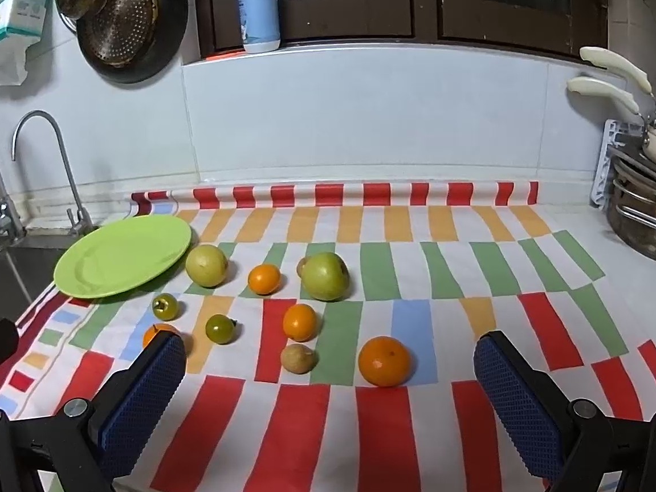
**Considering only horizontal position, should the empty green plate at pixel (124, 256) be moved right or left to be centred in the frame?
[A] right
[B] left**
[A]

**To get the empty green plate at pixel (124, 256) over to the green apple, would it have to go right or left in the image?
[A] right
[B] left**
[A]

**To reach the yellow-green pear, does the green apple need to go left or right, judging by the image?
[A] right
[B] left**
[B]

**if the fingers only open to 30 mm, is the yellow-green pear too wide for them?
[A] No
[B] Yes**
[B]

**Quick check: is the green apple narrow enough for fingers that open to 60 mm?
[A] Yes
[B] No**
[A]

